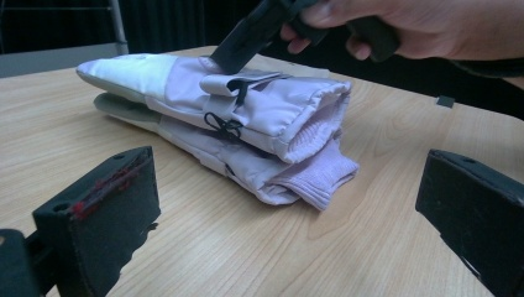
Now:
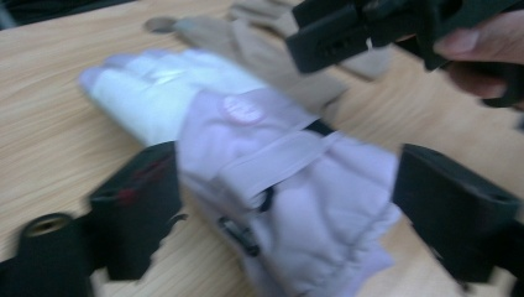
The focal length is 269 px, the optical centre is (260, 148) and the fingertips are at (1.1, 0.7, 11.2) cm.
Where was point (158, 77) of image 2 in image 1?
[145, 56]
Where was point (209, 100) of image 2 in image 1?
[188, 59]
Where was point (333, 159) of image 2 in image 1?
[288, 79]
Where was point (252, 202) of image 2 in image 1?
[229, 90]
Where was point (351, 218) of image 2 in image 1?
[306, 92]
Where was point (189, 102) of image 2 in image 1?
[173, 60]
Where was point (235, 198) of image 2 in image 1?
[216, 91]
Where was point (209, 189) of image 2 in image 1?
[195, 108]
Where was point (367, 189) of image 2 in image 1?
[314, 82]
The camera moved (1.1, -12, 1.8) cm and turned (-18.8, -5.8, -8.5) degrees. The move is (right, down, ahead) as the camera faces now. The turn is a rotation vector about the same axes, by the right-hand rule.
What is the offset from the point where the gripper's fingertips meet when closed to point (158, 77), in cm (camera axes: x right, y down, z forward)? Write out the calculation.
Match in image 1: (145, 56)
Lens distortion: small
With the camera's turn undone = (145, 56) rotated by (18.8, 5.8, 8.5) degrees = (181, -71)
Shift in y = -71 - 77 = -148 px
Pixels from centre = -71 - 148 = -219 px
Depth = (focal length * move down - pixels from centre * move ahead) / shift = (269 * (-12) - (-219) * 1.8) / (-148) = (-3228 - (-394.2)) / (-148) = -2833.8 / (-148) = 19.1 cm
Right of the camera = (x - centre x) * depth / focal length = (158 - 260) * 19.1 / 269 = -7.2 cm
Down from the camera = (y - centre y) * depth / focal length = (77 - 148) * 19.1 / 269 = -5.0 cm
From the fingertips = (right, down, depth) - fingertips = (-7.2, -5.0, 19.1) - (1.1, 0.7, 11.2) = (-8.3, -5.7, 7.9) cm
Between the fingers? no
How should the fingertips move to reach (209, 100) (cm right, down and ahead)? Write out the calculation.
Match in image 1: (188, 59)
Lens distortion: small
With the camera's turn undone = (188, 59) rotated by (18.8, 5.8, 8.5) degrees = (229, -62)
Shift in y = -62 - 100 = -162 px
Pixels from centre = -62 - 148 = -210 px
Depth = (focal length * move down - pixels from centre * move ahead) / shift = (269 * (-12) - (-210) * 1.8) / (-162) = (-3228 - (-378)) / (-162) = -2850 / (-162) = 17.6 cm
Right of the camera = (x - centre x) * depth / focal length = (209 - 260) * 17.6 / 269 = -3.3 cm
Down from the camera = (y - centre y) * depth / focal length = (100 - 148) * 17.6 / 269 = -3.1 cm
From the fingertips = (right, down, depth) - fingertips = (-3.3, -3.1, 17.6) - (1.1, 0.7, 11.2) = (-4.4, -3.8, 6.4) cm
Between the fingers? no
